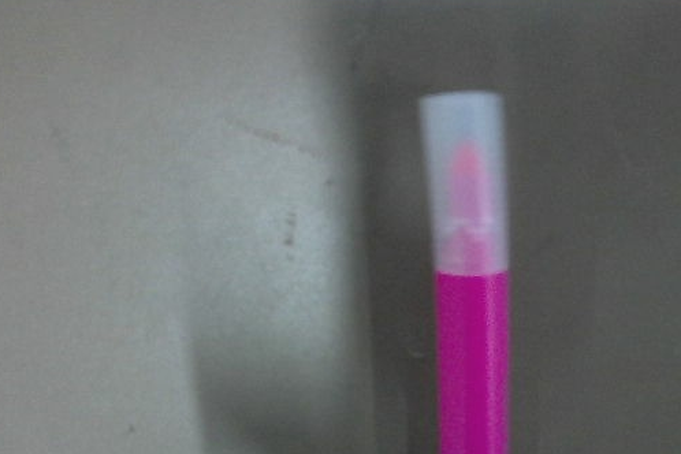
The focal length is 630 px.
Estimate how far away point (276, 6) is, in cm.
12.8
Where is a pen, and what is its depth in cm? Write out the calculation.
Location: (461, 122)
Edges: (438, 358), (508, 354)
Apparent span = √((508 − 438)² + (358 − 354)²) = 70 px
True span ≈ 1.5 cm
Distance from the camera = focal length × true span / apparent span = 630 × 1.5 / 70 = 13.5 cm
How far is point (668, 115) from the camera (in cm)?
13.8
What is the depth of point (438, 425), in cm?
15.0
